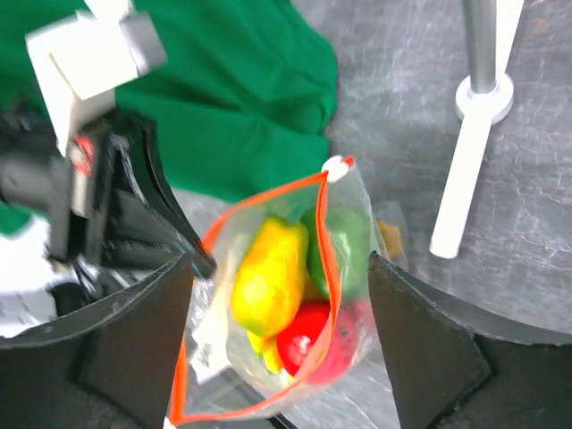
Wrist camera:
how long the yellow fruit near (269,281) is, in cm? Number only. 10.1
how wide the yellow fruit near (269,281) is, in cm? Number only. 5.9
